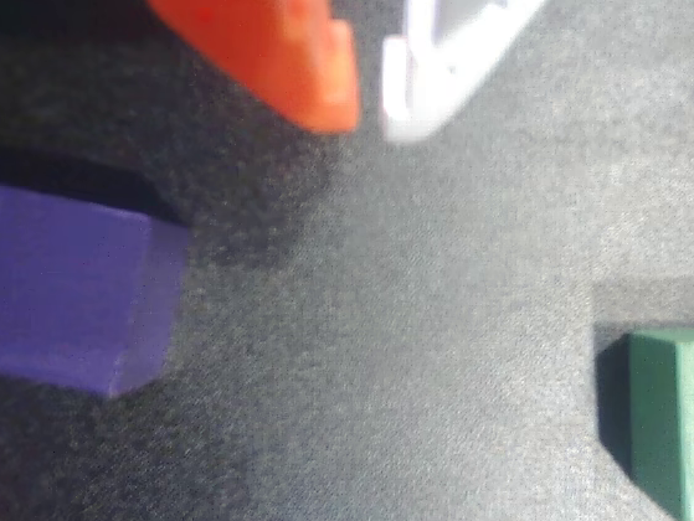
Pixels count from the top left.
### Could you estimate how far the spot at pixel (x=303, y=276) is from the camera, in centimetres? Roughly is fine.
About 15 cm.

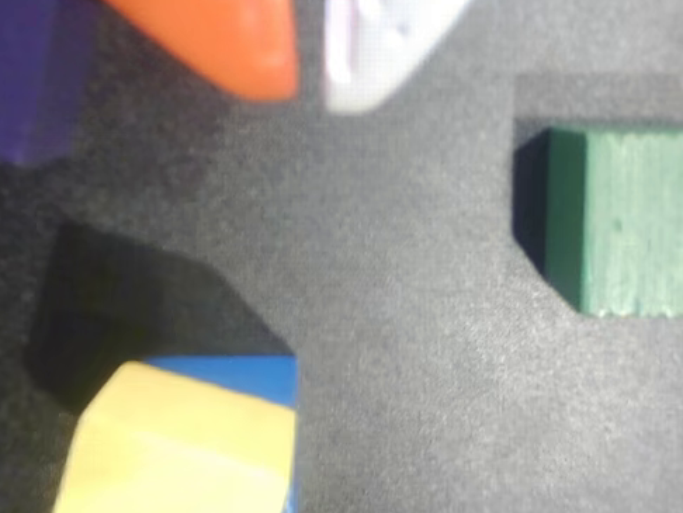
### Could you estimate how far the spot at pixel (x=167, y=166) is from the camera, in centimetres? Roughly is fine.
About 14 cm.

